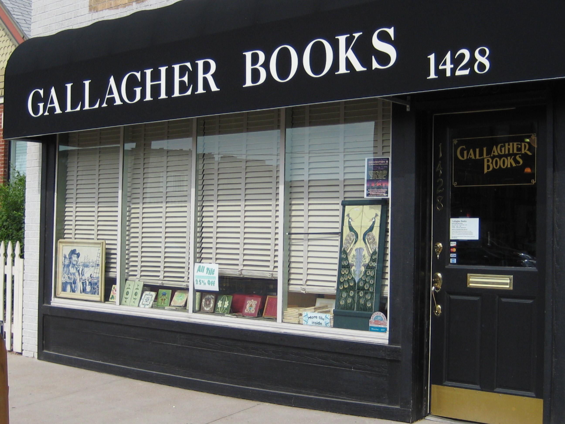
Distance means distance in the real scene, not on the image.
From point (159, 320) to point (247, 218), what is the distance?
1.46 m

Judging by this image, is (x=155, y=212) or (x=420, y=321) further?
(x=155, y=212)

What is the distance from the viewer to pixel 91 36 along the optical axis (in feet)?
22.1

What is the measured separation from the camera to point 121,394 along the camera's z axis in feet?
20.0

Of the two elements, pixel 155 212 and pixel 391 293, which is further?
pixel 155 212

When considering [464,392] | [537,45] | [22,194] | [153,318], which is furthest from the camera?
[22,194]

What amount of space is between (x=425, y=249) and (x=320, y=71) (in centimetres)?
173

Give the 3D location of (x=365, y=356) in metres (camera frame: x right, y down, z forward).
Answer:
(0.70, 1.23, 5.26)

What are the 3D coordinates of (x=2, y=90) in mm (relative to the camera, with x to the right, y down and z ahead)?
(-5285, -2287, 11719)

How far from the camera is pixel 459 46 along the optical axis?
4.50 meters

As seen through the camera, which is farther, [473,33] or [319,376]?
[319,376]

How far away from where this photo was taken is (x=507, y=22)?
4.34 metres

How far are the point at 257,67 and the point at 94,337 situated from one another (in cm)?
366

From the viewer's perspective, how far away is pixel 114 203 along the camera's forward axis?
7.22m

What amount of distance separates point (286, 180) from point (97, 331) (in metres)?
2.92

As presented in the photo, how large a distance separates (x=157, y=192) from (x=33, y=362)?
2618 millimetres

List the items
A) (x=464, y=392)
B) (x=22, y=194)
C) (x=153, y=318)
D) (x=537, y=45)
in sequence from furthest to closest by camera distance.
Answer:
1. (x=22, y=194)
2. (x=153, y=318)
3. (x=464, y=392)
4. (x=537, y=45)

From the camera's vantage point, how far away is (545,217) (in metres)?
4.67

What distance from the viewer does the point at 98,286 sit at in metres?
7.22

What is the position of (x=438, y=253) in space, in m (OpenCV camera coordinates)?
(1.30, 0.34, 5.16)

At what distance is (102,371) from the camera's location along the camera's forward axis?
22.7ft

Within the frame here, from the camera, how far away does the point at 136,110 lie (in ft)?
20.8

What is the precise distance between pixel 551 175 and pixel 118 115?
13.8 ft
